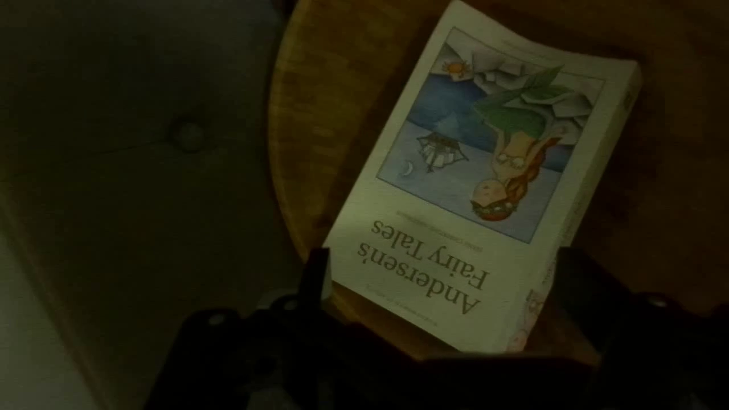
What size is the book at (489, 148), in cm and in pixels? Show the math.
Physical span ~ 18.9 cm
Edge pixels: (411, 322), (537, 43)
Span in the image = sqrt((537 - 411)**2 + (322 - 43)**2) = 306 px
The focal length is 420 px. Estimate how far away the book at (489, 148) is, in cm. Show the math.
Distance from the camera = focal length * physical span / span in the image = 420 * 18.9 / 306 = 25.9 cm
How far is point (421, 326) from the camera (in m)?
0.254
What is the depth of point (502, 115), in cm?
26.3
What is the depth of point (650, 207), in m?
0.256
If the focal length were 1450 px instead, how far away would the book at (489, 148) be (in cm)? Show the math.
Distance from the camera = focal length * physical span / span in the image = 1450 * 18.9 / 306 = 89.6 cm
